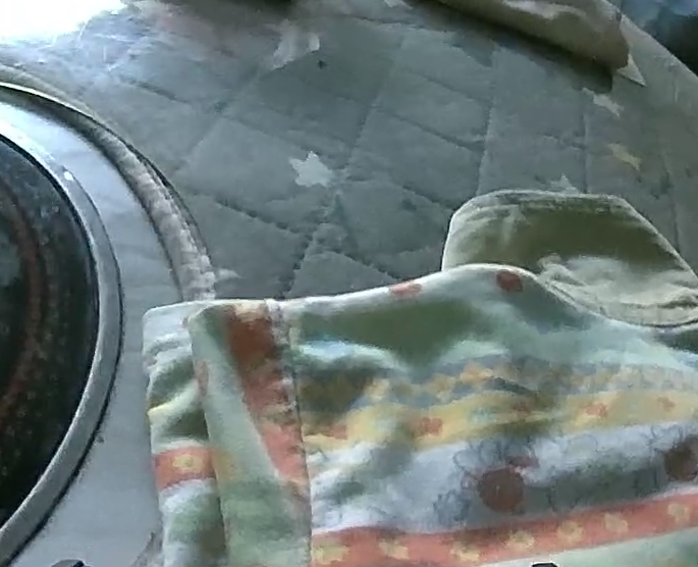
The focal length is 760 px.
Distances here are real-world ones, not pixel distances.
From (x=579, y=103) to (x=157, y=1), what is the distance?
24.3 cm

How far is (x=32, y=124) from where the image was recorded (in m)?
0.276

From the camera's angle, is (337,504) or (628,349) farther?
(628,349)

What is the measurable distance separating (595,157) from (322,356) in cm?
24.5

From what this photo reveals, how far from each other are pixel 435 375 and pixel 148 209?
0.117 meters

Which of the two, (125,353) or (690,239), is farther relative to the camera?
(690,239)

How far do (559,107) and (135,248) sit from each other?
0.268 metres

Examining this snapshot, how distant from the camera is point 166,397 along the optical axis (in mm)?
194

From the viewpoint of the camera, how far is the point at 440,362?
0.694 ft

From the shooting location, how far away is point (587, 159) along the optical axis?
1.243ft

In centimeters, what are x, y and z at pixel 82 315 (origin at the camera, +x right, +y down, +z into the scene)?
(-8.1, 0.8, 22.0)

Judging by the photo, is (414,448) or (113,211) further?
(113,211)

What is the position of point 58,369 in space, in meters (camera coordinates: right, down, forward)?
(-0.083, 0.023, 0.205)

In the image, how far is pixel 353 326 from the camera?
0.212 metres

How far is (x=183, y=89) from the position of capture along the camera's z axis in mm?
315

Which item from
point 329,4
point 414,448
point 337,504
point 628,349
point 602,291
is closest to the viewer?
point 337,504

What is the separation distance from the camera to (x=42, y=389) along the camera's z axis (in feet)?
0.651

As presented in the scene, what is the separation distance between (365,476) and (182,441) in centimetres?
4.7

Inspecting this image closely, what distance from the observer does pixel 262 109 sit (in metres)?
0.320

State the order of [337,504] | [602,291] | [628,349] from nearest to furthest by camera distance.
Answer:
[337,504]
[628,349]
[602,291]

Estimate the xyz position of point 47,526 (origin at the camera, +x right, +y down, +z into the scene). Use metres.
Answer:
(-0.075, 0.059, 0.172)

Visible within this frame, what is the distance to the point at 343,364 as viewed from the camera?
0.661 ft

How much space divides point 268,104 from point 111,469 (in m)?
0.188
